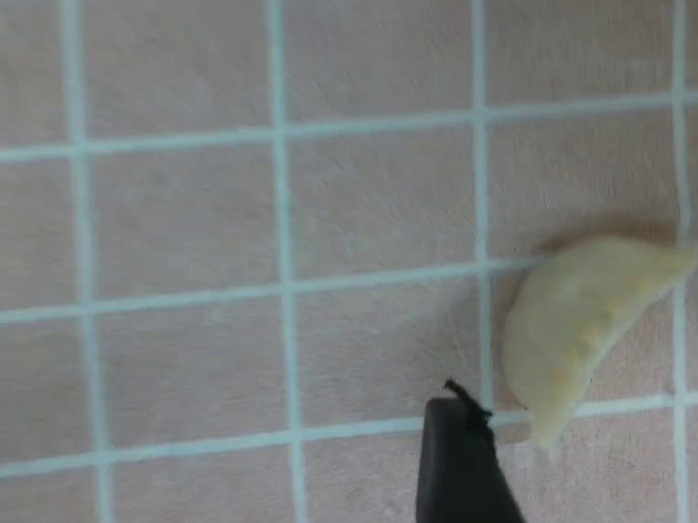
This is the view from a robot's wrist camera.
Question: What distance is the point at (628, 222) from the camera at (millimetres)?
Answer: approximately 219 mm

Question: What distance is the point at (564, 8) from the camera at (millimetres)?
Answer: approximately 213 mm

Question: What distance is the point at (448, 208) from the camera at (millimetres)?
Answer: approximately 215 mm

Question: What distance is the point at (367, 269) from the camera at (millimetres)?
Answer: approximately 214 mm

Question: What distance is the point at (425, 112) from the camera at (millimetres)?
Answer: approximately 212 mm

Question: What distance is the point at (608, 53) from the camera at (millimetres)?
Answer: approximately 214 mm

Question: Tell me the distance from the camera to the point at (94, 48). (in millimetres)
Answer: approximately 203 mm

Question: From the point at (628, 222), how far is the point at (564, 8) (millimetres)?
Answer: approximately 57 mm

